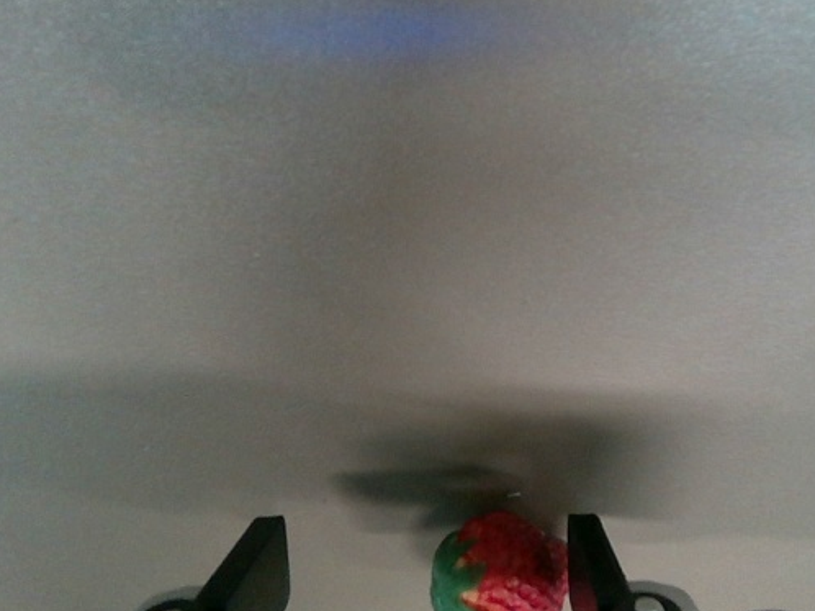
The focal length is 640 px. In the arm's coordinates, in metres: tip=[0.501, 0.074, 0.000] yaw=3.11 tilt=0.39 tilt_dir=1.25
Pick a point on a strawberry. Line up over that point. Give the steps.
Strawberry: pixel (499, 570)
Spot straight below the gripper: (432, 511)
Offset right in the image ≈ 0.020 m
Offset up in the image ≈ 0.004 m
Image right, in the arm's axes = (cos(yaw), sin(yaw)) = (cos(3.11), sin(3.11)) = (-1.000, 0.032)
Image up, in the arm's axes = (-sin(yaw), cos(yaw)) = (-0.032, -1.000)
Move = offset right * image right + offset up * image up = 0.020 * (-1.000, 0.032) + 0.004 * (-0.032, -1.000) = (-0.020, -0.003) m
Target = tip + move = (0.501, 0.074) + (-0.020, -0.003) = (0.481, 0.071) m
Distance to move = sqrt((-0.020)^2 + (-0.003)^2) = 0.02022 m
Lined up before the move (within 0.02 m)? 0.02022 >= 0.02, so no
